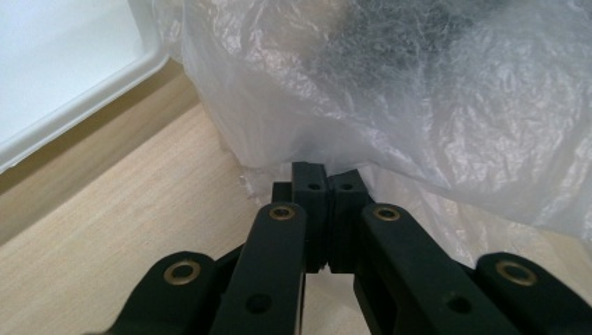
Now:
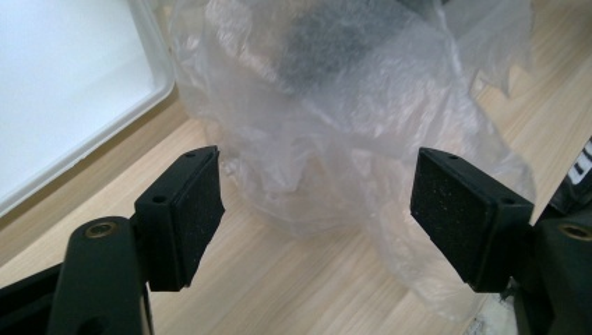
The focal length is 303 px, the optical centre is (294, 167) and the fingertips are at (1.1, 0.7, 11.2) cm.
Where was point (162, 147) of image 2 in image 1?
[151, 147]
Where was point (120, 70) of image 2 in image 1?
[95, 23]
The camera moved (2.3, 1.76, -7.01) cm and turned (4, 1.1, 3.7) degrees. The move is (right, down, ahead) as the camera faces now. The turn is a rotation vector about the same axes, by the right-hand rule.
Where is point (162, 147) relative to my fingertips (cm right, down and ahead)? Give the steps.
Same point in image 1: (151, 147)
Lens distortion: small
Without the rotation = (151, 147) rotated by (-4, -1.1, -3.7) degrees = (144, 178)
Parallax in y = 178 - 147 = 31 px
Pixels from centre = 178 - 167 = 11 px
Depth = (focal length · move down - pixels from centre · move ahead) / parallax = (303 · 1.76 - 11 · (-7.01)) / 31 = (533.28 - (-77.11)) / 31 = 610.39 / 31 = 19.7 cm
Right of the camera = (x - centre x) · depth / focal length = (162 - 294) · 19.7 / 303 = -8.6 cm
Down from the camera = (y - centre y) · depth / focal length = (147 - 167) · 19.7 / 303 = -1.3 cm
From the fingertips = (right, down, depth) - fingertips = (-8.6, -1.3, 19.7) - (1.1, 0.7, 11.2) = (-9.7, -2.0, 8.5) cm
Between the fingers? no
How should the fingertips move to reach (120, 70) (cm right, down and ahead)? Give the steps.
Same point in image 1: (95, 23)
Lens distortion: small
Without the rotation = (95, 23) rotated by (-4, -1.1, -3.7) degrees = (84, 59)
Parallax in x = 84 - 120 = -36 px
Pixels from centre = 84 - 294 = -210 px
Depth = (focal length · move right - pixels from centre · move ahead) / parallax = (303 · 2.3 - (-210) · (-7.01)) / (-36) = (696.9 - 1472.1) / (-36) = -775.2 / (-36) = 21.5 cm
Right of the camera = (x - centre x) · depth / focal length = (120 - 294) · 21.5 / 303 = -12.3 cm
Down from the camera = (y - centre y) · depth / focal length = (70 - 167) · 21.5 / 303 = -6.9 cm
From the fingertips = (right, down, depth) - fingertips = (-12.3, -6.9, 21.5) - (1.1, 0.7, 11.2) = (-13.4, -7.6, 10.3) cm
Between the fingers? no
